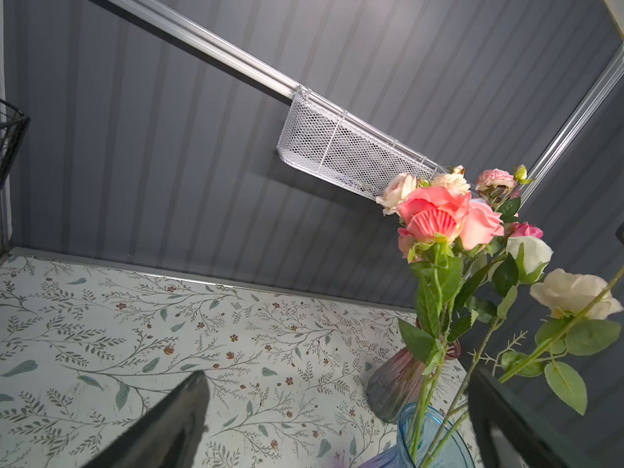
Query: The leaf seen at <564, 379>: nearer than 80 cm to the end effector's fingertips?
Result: Yes.
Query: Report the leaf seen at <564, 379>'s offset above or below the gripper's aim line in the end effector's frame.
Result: 20.0 cm down.
